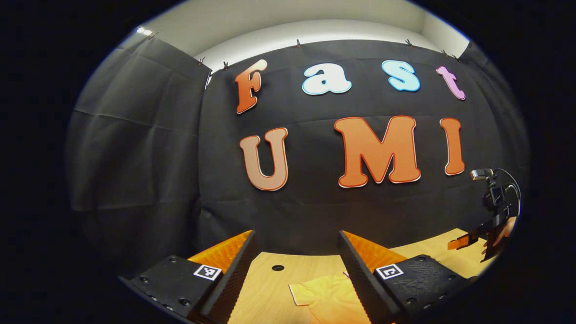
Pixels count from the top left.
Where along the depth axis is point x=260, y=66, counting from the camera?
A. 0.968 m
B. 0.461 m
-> A. 0.968 m
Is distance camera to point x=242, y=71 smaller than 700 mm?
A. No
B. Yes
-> A. No
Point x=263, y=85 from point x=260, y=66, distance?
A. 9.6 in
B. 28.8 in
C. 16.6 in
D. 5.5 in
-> A. 9.6 in
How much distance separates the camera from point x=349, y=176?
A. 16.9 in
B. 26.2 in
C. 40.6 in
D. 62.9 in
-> B. 26.2 in
